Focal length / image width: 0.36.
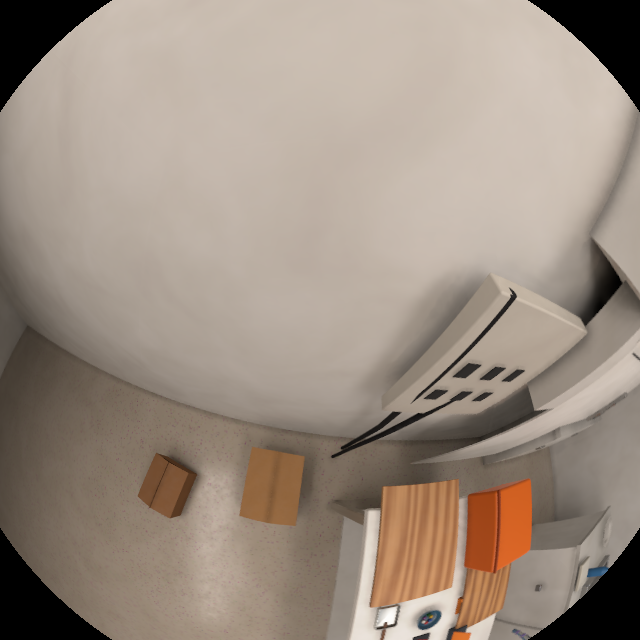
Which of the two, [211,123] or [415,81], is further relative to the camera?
[211,123]

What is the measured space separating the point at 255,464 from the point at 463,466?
1588 mm

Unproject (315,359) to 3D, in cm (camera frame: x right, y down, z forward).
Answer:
(-1.3, 11.3, 65.1)

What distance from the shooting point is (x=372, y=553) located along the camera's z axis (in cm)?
48.0

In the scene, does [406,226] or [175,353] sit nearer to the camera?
[406,226]

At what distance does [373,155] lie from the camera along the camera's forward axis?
0.810 feet

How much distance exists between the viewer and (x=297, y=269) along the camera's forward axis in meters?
0.414

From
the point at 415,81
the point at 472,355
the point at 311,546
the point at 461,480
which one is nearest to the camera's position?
the point at 415,81

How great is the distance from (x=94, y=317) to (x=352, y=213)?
109.6cm

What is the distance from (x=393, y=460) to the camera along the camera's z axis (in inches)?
53.57

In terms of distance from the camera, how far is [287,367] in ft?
2.323

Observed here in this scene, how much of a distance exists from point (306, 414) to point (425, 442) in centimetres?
106.6

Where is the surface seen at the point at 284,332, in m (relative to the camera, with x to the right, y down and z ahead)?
(-0.088, 0.031, 0.567)

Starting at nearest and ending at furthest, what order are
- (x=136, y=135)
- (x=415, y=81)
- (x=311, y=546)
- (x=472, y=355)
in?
(x=415, y=81), (x=136, y=135), (x=472, y=355), (x=311, y=546)

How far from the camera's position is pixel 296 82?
0.175 meters

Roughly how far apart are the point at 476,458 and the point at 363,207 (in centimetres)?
212.8

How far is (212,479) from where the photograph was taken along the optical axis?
1.100 metres

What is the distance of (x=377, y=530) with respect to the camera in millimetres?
542

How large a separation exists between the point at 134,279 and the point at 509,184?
830mm

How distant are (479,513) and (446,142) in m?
1.119

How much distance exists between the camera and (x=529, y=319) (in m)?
0.286

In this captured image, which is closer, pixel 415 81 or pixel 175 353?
pixel 415 81

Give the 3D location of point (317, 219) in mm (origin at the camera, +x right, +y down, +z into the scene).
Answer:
(-4, -156, 334)
